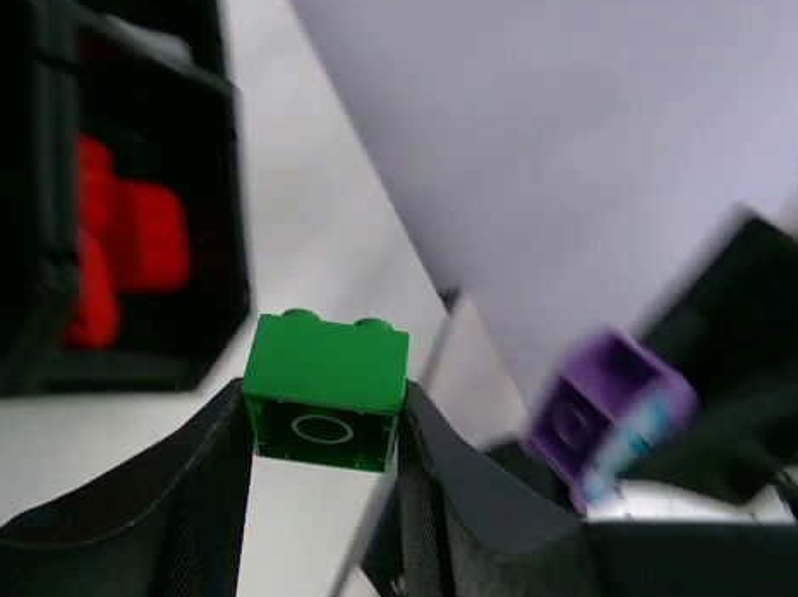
**Question:** Which direction, left or right, is a sideways-moving arm going if it passes over the green lego at (325, 383) before the purple lego at (615, 385)?
**Answer:** Right

**Question:** Which of the green lego at (325, 383) or the purple lego at (615, 385) could be slid left, as the camera sees it, without getting any closer to the other?
**Answer:** The green lego

